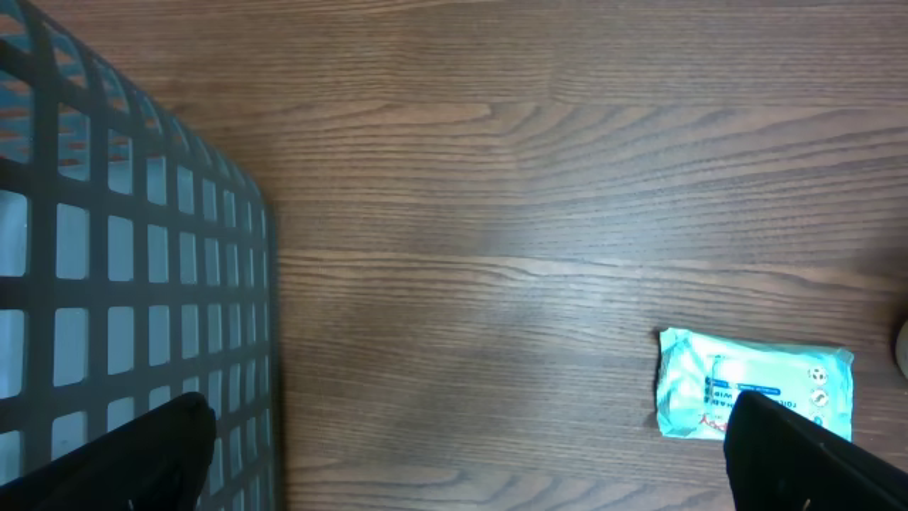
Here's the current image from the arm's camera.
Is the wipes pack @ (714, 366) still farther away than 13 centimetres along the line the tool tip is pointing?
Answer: Yep.
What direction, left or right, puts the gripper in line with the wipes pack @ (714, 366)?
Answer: Right.
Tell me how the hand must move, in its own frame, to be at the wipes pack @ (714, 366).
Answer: 17.7 centimetres to the right, 13.4 centimetres down, 17.9 centimetres forward.
